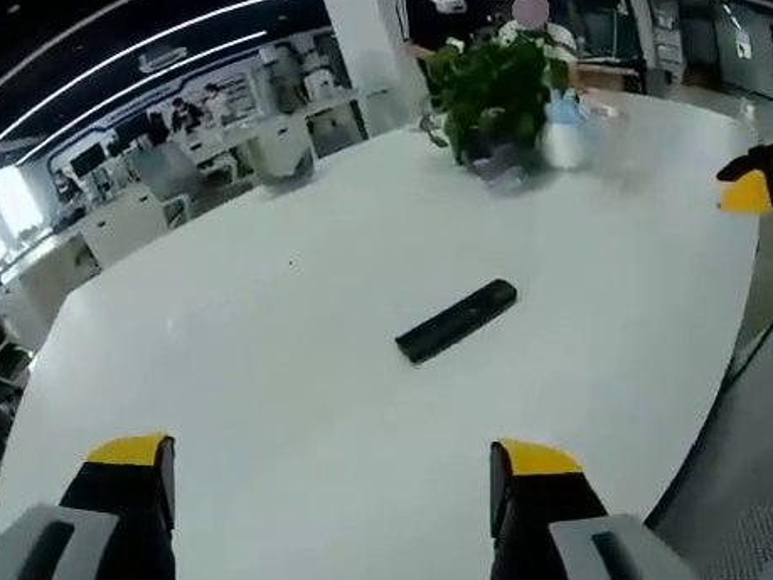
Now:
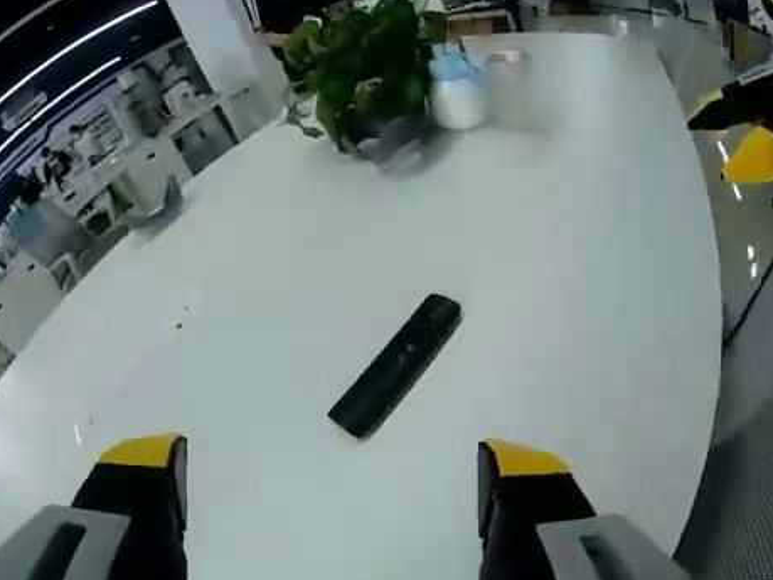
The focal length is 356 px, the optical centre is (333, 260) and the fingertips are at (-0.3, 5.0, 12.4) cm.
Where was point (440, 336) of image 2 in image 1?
[496, 309]
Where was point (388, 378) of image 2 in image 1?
[451, 325]
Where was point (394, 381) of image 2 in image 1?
[454, 330]
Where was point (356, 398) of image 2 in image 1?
[423, 333]
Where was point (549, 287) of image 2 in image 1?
[591, 299]
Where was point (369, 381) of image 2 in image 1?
[436, 324]
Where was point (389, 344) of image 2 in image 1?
[456, 305]
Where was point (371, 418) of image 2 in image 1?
[430, 350]
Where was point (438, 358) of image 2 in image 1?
[491, 324]
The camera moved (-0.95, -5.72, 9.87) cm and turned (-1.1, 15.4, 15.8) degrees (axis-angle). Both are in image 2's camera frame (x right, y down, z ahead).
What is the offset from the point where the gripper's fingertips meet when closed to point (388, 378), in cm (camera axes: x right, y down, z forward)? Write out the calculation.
Match in image 1: (451, 325)
Lens distortion: small
Without the rotation = (451, 325) rotated by (1.1, -15.4, -15.8) degrees = (364, 295)
Shift in y = 295 - 378 = -83 px
Pixels from centre = 295 - 260 = 35 px
Depth = (focal length · move down - pixels from centre · move ahead) / shift = (356 · (-5.72) - 35 · 9.87) / (-83) = (-2036.32 - 345.45) / (-83) = -2381.77 / (-83) = 28.7 cm
Right of the camera ≈ 4.7 cm
Down from the camera ≈ 9.9 cm
Offset = (right, down, depth) - fingertips = (4.7, 9.9, 28.7) - (-0.3, 5.0, 12.4) = (5.0, 4.9, 16.3) cm
Between the fingers? no
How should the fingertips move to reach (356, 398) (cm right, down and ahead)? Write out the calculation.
Match in image 1: (423, 333)
Lens distortion: small
Without the rotation = (423, 333) rotated by (1.1, -15.4, -15.8) degrees = (341, 310)
Shift in y = 310 - 398 = -88 px
Pixels from centre = 310 - 260 = 50 px
Depth = (focal length · move down - pixels from centre · move ahead) / shift = (356 · (-5.72) - 50 · 9.87) / (-88) = (-2036.32 - 493.5) / (-88) = -2529.82 / (-88) = 28.7 cm
Right of the camera ≈ 1.9 cm
Down from the camera ≈ 11.7 cm
Offset = (right, down, depth) - fingertips = (1.9, 11.7, 28.7) - (-0.3, 5.0, 12.4) = (2.2, 6.7, 16.3) cm
Between the fingers? no
